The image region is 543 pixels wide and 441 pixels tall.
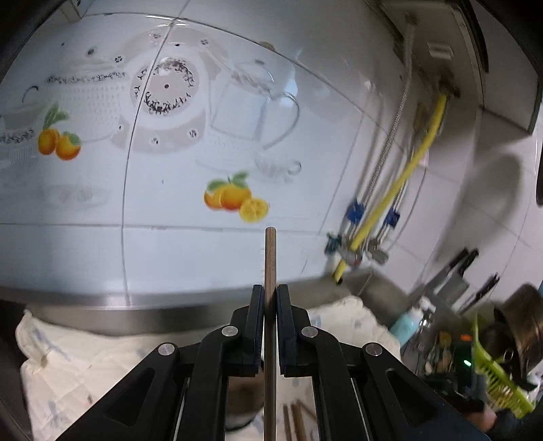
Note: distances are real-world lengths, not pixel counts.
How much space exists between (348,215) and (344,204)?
0.024 metres

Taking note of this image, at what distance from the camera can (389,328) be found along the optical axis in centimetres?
52.4

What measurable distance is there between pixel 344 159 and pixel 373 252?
25.1cm

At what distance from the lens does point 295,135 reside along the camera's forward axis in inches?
10.38

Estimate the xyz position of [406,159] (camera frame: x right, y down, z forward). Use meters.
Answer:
(0.362, -0.202, 0.450)

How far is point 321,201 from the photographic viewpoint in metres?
0.355

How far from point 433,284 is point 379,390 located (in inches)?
32.44

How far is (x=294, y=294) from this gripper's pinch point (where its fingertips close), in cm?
29.6

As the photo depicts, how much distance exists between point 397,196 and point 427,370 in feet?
1.635

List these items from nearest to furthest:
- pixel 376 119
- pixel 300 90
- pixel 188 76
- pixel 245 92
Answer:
pixel 188 76
pixel 245 92
pixel 300 90
pixel 376 119

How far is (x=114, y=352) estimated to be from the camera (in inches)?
8.66

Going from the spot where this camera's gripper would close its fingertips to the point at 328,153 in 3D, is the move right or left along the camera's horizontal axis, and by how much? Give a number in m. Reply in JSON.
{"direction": "right", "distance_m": 0.092}

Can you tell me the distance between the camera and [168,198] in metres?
0.219

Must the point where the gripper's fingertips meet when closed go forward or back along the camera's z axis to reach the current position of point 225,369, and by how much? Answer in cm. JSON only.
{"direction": "back", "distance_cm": 6.7}

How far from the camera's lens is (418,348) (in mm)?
459

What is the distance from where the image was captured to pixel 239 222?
0.288m

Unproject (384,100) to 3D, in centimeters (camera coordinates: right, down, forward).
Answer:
(22.6, -27.1, 31.1)

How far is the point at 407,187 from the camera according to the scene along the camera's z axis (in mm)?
481

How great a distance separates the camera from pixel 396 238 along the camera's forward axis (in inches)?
21.51

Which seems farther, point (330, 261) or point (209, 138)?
point (330, 261)

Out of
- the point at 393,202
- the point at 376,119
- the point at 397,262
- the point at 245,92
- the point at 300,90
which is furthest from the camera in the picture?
the point at 397,262

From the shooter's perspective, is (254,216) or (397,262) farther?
(397,262)

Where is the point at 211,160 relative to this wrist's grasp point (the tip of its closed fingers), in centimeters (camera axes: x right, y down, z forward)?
(-7.0, -12.2, 9.4)

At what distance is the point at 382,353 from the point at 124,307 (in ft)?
0.965

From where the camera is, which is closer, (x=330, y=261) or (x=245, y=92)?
(x=245, y=92)

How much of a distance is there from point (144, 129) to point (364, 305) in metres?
0.707

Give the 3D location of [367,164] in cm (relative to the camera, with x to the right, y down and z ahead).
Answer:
(19.3, -14.3, 37.2)
